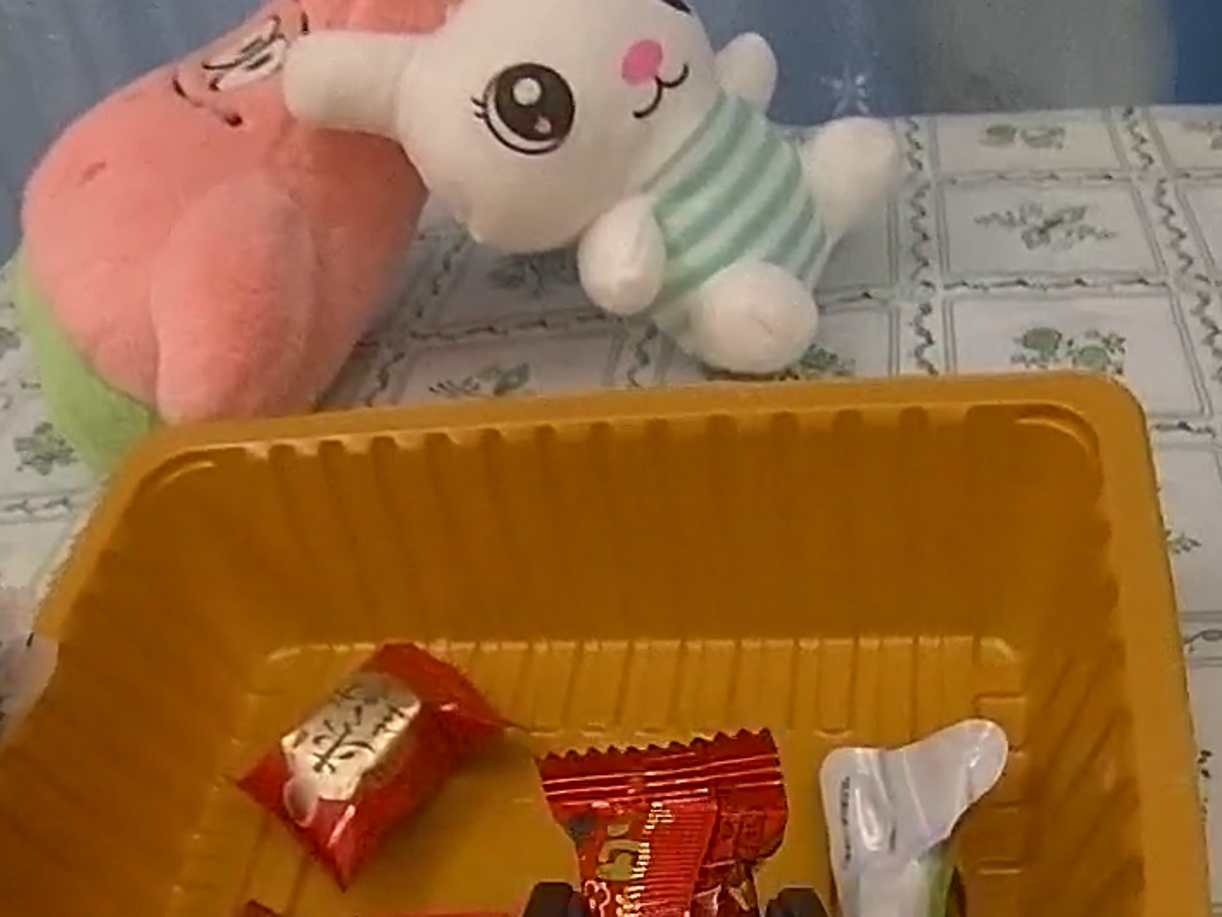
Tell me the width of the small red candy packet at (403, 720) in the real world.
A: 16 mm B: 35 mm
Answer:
B
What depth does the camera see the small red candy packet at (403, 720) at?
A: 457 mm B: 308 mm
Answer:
B
